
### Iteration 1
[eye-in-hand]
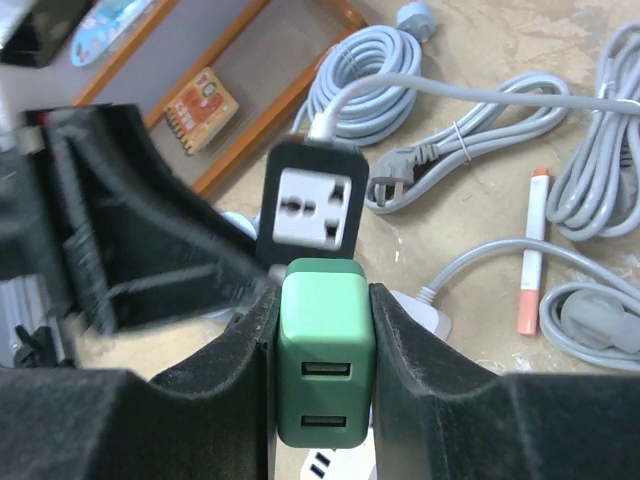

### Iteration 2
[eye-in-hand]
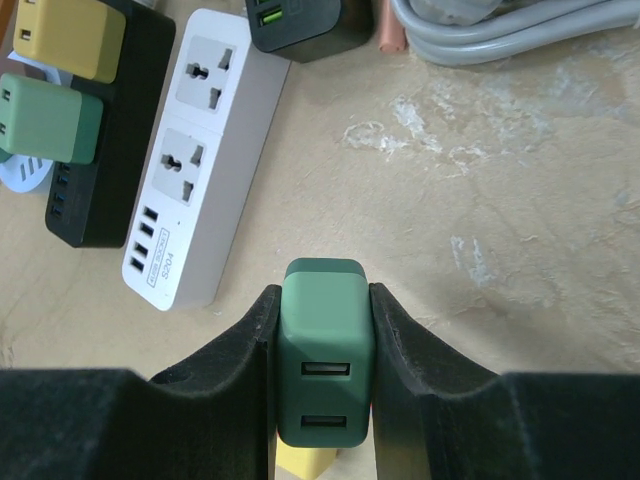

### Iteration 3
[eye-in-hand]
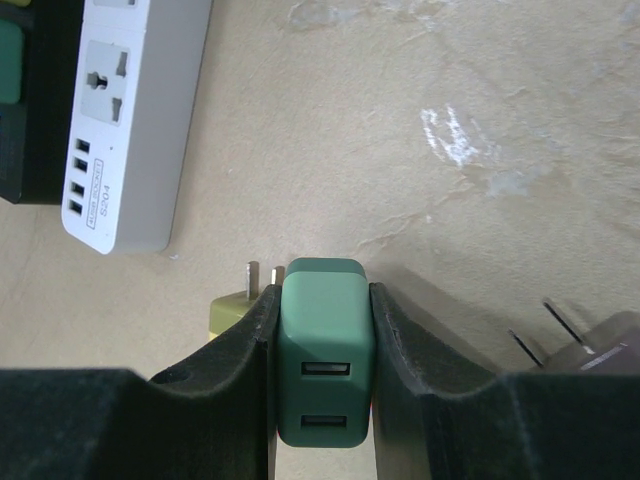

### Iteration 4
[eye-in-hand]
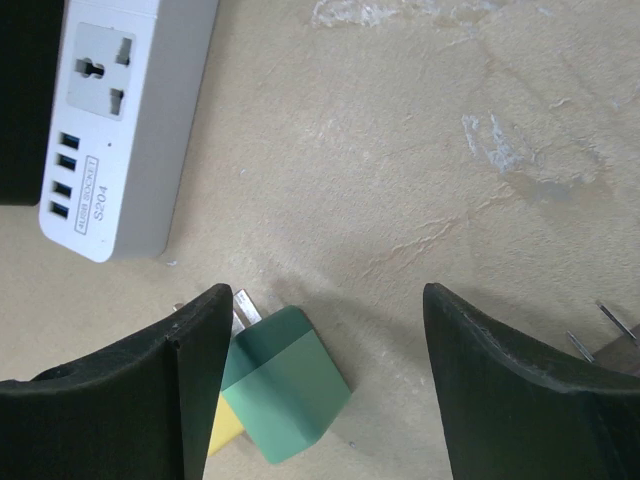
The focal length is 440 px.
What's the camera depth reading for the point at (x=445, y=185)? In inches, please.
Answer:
roughly 6.2 inches
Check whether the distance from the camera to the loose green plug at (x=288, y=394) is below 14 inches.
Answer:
yes
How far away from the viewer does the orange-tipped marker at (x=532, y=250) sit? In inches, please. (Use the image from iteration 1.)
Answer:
roughly 12.0 inches
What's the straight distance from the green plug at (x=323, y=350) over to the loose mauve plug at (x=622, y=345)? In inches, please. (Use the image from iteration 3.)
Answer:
roughly 2.9 inches
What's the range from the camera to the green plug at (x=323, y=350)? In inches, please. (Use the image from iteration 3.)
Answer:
roughly 4.2 inches
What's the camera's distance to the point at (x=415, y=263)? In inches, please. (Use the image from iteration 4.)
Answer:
roughly 6.5 inches
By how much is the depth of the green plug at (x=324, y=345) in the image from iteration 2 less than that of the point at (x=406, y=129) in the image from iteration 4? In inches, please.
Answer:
2.2 inches
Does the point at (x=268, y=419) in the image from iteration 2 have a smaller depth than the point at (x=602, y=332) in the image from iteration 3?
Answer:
yes
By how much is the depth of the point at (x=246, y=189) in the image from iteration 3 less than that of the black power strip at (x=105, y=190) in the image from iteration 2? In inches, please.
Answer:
3.2 inches
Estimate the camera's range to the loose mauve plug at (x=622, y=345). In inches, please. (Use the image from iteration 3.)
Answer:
roughly 4.0 inches
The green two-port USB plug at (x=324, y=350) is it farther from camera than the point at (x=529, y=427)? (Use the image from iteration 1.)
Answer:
yes
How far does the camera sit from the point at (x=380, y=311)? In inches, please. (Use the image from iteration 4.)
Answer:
roughly 6.7 inches
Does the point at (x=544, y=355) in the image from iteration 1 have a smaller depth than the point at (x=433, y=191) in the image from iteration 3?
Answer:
no
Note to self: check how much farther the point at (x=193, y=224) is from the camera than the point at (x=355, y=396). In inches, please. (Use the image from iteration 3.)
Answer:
roughly 4.2 inches
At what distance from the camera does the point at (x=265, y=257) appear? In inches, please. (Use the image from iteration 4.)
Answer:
roughly 7.5 inches
